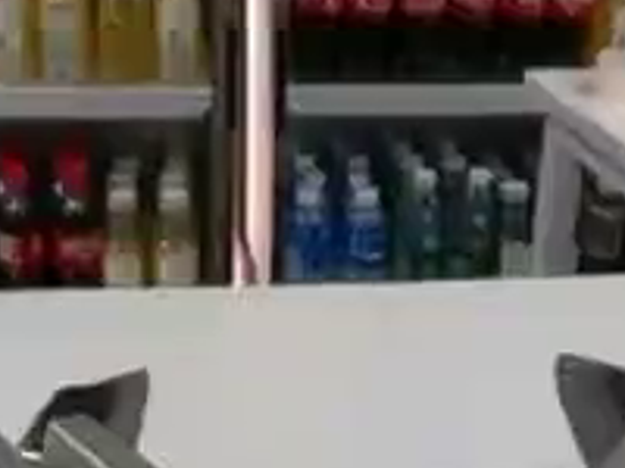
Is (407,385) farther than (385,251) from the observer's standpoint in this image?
No

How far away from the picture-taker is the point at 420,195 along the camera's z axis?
4.689ft

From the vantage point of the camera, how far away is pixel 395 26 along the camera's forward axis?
1387 millimetres

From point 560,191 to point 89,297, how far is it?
2.557ft

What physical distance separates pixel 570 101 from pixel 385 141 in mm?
494

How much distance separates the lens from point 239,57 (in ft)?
4.05

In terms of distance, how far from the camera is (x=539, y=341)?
0.59 m

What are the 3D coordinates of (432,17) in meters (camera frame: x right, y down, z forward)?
(0.162, -0.292, 1.373)

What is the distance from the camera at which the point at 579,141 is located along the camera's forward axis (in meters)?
1.16

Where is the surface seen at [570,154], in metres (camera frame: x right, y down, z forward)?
(0.310, -0.096, 1.235)

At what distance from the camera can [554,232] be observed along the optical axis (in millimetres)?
1280

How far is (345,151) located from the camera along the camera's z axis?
1578 mm

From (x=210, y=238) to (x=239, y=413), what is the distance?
920mm

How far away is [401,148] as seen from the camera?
1.55m

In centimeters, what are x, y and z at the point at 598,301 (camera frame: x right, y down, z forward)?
(17.9, 4.1, 64.6)

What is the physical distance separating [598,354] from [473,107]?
0.85 meters

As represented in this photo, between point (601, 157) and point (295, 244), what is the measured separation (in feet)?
1.55

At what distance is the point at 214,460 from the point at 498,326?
0.21m

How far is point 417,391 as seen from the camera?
536 millimetres
